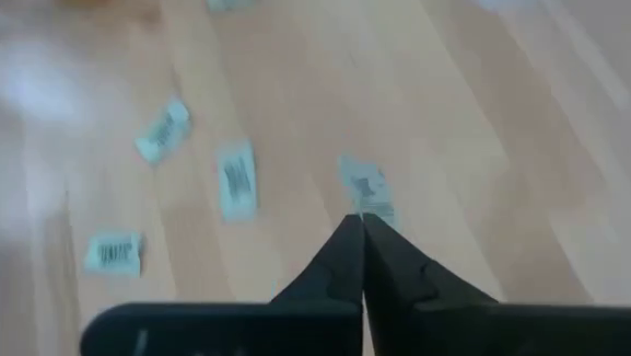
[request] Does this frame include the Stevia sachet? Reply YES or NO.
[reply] YES
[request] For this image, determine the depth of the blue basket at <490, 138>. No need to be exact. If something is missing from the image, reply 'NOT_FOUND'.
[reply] NOT_FOUND
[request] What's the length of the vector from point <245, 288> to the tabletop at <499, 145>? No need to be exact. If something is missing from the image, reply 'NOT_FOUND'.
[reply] around 9 inches
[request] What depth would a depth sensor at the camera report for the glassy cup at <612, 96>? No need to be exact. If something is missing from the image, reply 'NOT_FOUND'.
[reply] NOT_FOUND
